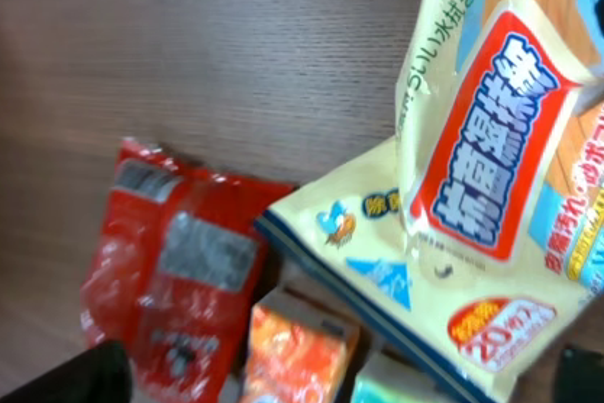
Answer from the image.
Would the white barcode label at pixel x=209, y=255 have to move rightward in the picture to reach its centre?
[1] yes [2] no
1
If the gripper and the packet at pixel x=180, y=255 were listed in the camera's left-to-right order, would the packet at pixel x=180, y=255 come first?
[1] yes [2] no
1
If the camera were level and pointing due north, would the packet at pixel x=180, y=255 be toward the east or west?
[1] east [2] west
2
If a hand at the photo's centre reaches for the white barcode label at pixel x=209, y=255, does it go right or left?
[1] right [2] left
2
